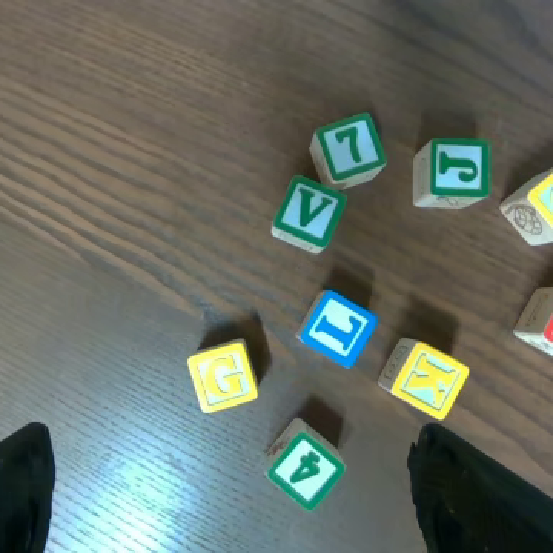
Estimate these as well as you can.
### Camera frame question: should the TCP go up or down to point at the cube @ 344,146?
Up.

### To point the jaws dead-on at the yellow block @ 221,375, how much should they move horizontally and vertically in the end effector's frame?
2 mm to the left; 85 mm down.

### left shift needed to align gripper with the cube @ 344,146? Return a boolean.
False

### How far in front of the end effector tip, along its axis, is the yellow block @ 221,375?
136 mm.

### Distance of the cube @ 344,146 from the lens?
258 mm.

